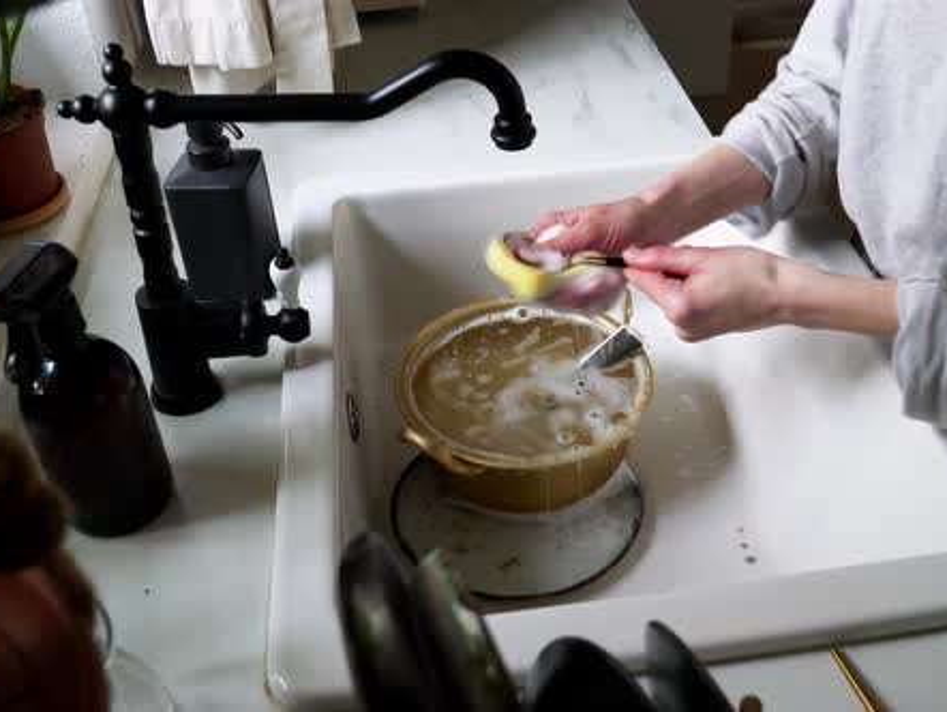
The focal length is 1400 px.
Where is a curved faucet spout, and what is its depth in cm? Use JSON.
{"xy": [320, 106], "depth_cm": 92.1}
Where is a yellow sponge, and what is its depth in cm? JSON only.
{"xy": [519, 273], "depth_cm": 108.1}
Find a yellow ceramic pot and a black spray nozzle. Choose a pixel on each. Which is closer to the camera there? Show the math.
Yellow ceramic pot: pixel (508, 468), depth ≈ 105.4 cm
Black spray nozzle: pixel (33, 305), depth ≈ 82.2 cm
Comparison: 82.2 < 105.4
Closer to the camera: black spray nozzle
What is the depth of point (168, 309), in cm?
98.8
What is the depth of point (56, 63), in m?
1.400
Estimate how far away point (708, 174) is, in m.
1.173
